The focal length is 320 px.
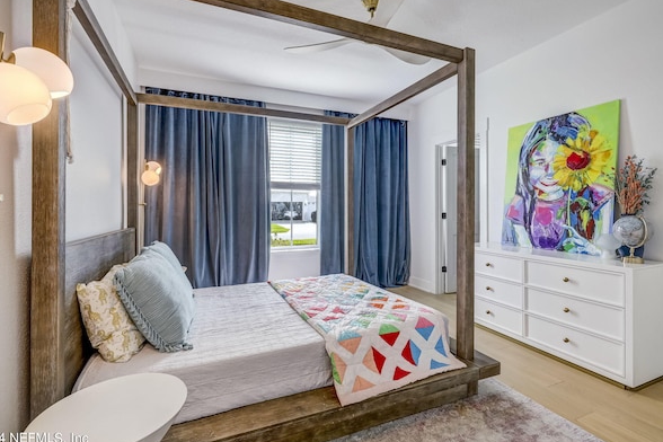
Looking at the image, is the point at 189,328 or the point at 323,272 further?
the point at 323,272

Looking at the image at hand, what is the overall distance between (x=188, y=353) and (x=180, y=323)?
0.54 ft

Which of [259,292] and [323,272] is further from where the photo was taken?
[323,272]

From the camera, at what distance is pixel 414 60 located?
238cm

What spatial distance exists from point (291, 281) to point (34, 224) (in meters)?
2.11

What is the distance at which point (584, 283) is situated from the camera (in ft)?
7.87

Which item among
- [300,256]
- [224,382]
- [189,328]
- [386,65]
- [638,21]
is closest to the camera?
[224,382]

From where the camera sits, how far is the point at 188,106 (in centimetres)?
270

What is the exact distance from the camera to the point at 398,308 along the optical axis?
2193mm

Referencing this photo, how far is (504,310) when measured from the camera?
9.83 feet

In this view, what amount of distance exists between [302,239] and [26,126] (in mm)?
3458

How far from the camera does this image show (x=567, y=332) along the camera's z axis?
250 centimetres

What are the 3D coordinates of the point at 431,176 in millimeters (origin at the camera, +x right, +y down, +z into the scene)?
(1385, -621, 4513)

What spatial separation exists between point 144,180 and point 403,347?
253 centimetres

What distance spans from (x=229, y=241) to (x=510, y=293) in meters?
2.98

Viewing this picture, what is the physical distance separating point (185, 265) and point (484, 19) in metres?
3.74

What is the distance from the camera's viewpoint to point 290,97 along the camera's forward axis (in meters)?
4.14

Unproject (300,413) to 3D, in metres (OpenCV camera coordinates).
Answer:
(-0.15, 0.90, 1.51)

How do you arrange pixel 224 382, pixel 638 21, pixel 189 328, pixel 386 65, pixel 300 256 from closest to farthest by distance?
pixel 224 382 → pixel 189 328 → pixel 638 21 → pixel 386 65 → pixel 300 256

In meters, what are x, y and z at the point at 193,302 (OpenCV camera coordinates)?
(-0.93, 0.55, 2.13)

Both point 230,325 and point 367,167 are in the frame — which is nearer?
point 230,325

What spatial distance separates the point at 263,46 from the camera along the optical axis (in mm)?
2995

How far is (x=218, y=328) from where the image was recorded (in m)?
1.89
